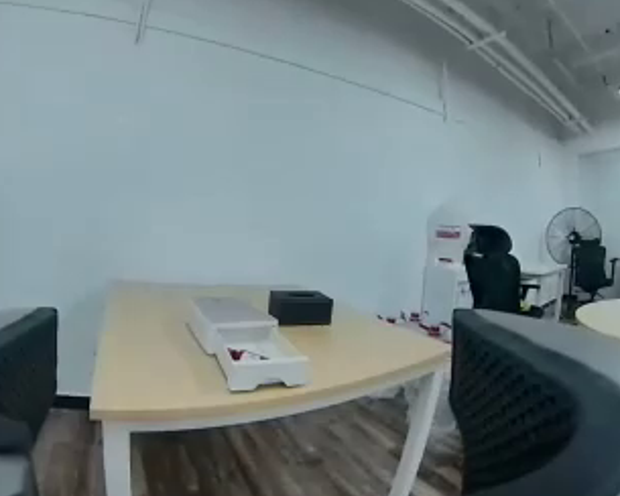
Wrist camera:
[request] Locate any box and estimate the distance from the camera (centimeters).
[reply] (255, 344), 85 cm
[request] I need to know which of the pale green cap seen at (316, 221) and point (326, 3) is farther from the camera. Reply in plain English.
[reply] I can't tell, because I don't see any pale green cap.
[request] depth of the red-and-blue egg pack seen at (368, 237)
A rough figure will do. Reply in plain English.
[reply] I can't see the red-and-blue egg pack here.
